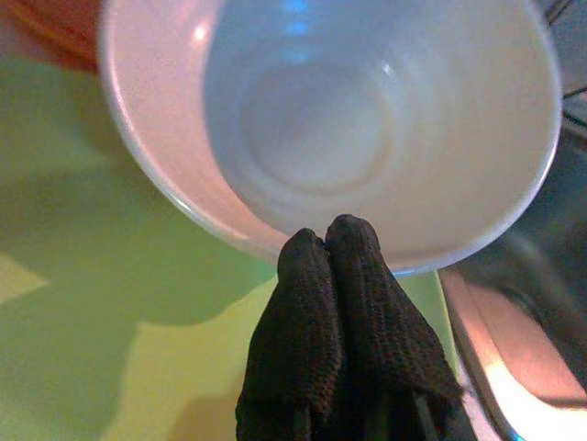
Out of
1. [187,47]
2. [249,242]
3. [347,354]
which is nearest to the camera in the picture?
[347,354]

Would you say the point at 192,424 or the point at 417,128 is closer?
the point at 192,424

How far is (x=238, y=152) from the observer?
0.147 meters

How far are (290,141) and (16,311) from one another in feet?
0.363

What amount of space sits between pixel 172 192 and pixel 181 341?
0.050 meters

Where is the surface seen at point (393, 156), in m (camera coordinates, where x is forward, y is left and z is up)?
(0.159, -0.041, 0.029)

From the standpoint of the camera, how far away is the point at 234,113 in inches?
5.93

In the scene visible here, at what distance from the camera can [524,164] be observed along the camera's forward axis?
128 mm

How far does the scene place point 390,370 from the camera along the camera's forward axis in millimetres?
57

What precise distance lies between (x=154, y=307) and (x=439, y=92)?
14.3 cm

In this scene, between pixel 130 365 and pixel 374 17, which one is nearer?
pixel 130 365

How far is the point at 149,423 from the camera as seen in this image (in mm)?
105

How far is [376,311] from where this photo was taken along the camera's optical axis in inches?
2.54

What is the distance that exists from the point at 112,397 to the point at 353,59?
6.21 inches

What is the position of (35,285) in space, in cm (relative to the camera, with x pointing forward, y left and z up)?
(11.6, 8.3, -1.9)

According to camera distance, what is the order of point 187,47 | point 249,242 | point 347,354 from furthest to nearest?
point 187,47
point 249,242
point 347,354

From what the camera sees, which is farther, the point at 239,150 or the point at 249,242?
the point at 239,150

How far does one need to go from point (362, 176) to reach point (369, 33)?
6.4 cm

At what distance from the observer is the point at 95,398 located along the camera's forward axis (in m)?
0.105

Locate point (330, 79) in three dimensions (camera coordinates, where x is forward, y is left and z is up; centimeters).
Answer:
(16.5, -1.5, 6.4)

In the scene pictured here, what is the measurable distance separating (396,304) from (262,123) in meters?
0.109

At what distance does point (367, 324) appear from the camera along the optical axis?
0.063 metres

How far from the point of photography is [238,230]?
109 millimetres
